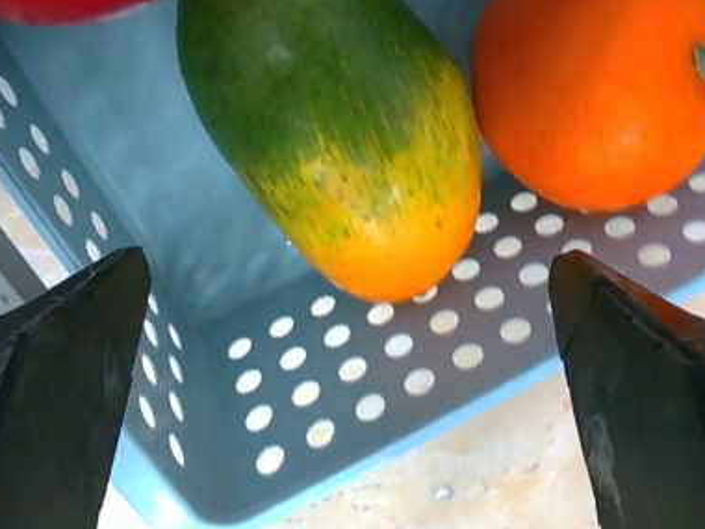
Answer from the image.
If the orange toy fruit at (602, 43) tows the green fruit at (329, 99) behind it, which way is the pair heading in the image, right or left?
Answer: Right
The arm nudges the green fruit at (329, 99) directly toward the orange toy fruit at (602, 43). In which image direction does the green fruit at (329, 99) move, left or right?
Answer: Right
